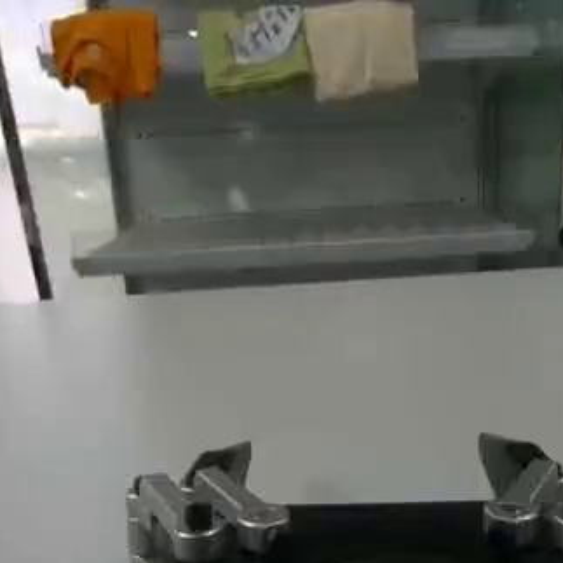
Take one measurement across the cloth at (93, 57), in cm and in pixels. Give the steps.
True size ≈ 18.4 cm
Opposite edges: (54, 62), (158, 50)
Size in pixels = √((158 - 54)² + (62 - 50)²) = 105 px
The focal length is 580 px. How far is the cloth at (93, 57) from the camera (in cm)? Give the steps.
Depth = focal length · true size / size in pixels = 580 · 18.4 / 105 = 101.6 cm
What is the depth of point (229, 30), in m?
1.009
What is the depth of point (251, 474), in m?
0.276
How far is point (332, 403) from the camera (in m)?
0.344
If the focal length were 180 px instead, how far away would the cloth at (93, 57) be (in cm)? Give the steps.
Depth = focal length · true size / size in pixels = 180 · 18.4 / 105 = 31.5 cm
